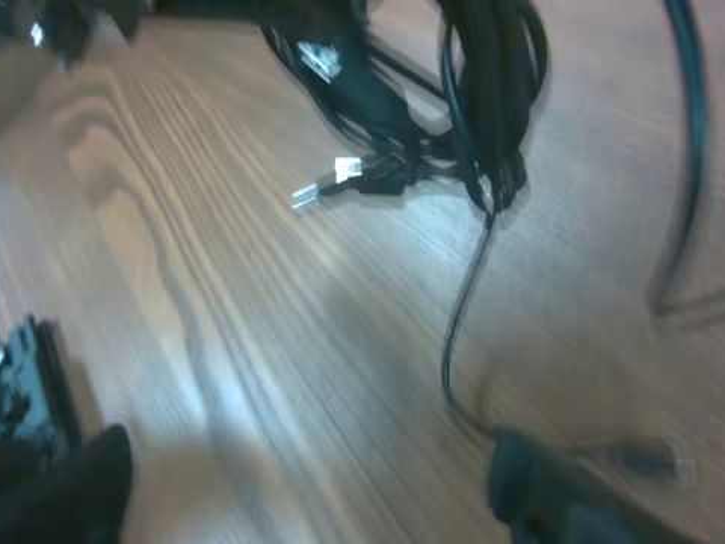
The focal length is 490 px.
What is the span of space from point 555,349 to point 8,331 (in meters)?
0.45

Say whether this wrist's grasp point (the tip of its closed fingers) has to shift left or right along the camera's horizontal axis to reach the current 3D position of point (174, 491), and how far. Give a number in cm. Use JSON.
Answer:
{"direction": "left", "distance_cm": 10.0}

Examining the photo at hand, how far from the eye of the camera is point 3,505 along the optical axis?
0.192ft

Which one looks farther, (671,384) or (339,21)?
(671,384)

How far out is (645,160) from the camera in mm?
241

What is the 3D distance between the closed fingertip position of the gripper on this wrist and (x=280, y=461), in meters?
0.18

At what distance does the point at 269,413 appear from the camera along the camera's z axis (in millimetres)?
269

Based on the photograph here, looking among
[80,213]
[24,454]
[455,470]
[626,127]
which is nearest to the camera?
[455,470]

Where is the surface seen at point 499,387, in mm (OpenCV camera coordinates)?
(61, 52, 227)

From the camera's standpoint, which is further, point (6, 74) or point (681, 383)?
point (6, 74)

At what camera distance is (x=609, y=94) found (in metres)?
0.26

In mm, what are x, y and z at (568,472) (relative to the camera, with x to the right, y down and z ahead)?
(31, 30, 76)

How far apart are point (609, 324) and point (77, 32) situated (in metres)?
0.24

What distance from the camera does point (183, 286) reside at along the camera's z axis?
339 mm

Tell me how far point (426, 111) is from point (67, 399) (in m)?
0.32

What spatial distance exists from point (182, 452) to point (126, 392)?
72 mm

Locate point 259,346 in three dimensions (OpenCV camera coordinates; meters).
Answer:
(-0.063, 0.045, 0.290)

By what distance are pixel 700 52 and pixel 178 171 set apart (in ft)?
1.15

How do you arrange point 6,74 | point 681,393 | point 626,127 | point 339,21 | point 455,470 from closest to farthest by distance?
point 339,21 → point 681,393 → point 455,470 → point 626,127 → point 6,74

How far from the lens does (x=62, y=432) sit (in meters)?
0.31

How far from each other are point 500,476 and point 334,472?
162 millimetres

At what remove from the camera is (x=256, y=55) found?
416 mm

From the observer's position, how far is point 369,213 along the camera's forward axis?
29.6 centimetres

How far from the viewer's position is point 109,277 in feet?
1.25

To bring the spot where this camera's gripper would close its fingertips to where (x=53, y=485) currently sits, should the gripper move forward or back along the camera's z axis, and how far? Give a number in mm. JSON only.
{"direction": "back", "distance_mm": 31}

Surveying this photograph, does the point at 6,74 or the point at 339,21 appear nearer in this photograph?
the point at 339,21

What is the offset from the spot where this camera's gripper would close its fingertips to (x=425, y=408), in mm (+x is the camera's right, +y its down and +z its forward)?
(38, 30, 142)
